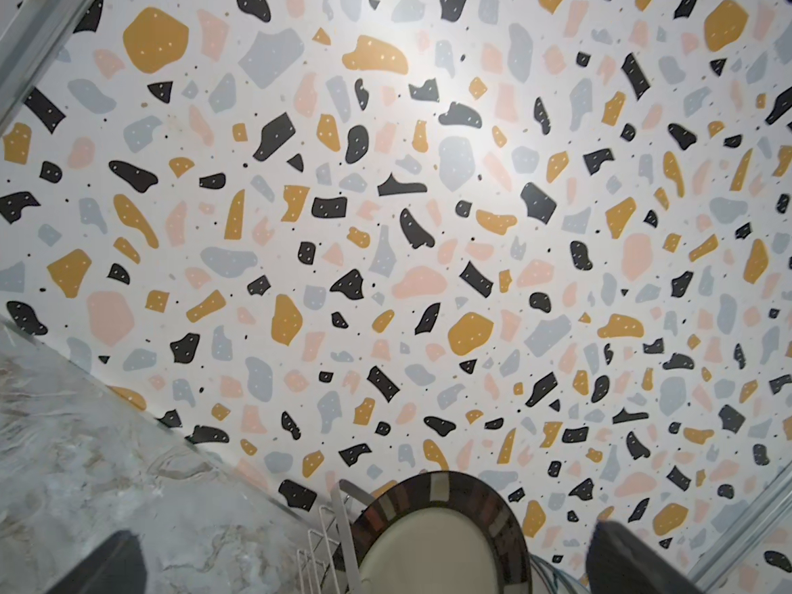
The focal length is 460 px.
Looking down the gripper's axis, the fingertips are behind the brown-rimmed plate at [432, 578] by 22.5cm.
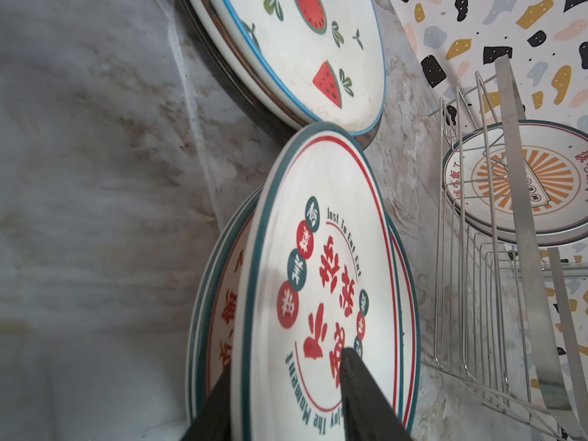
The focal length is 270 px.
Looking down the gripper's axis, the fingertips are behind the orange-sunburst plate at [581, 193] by 22.6cm.
